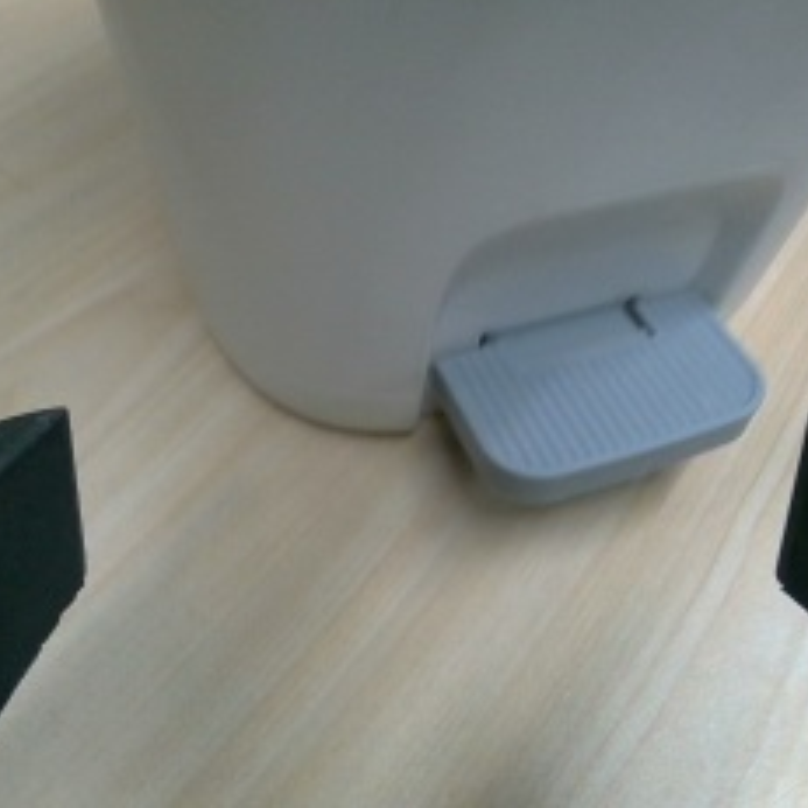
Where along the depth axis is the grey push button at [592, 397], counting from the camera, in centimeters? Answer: Its depth is about 16.7 cm.
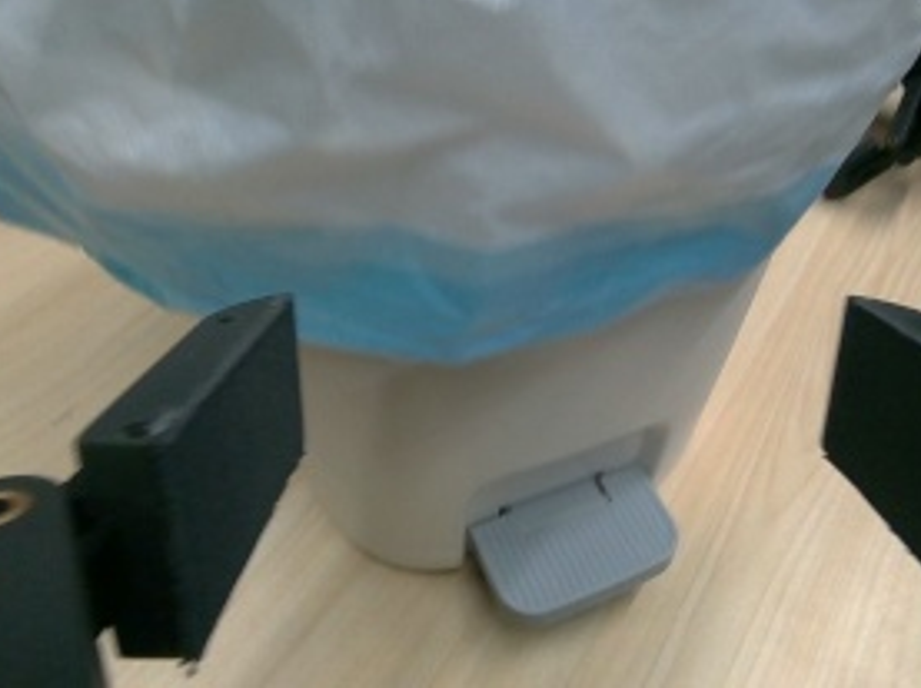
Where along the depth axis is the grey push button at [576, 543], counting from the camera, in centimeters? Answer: Its depth is about 24.9 cm.
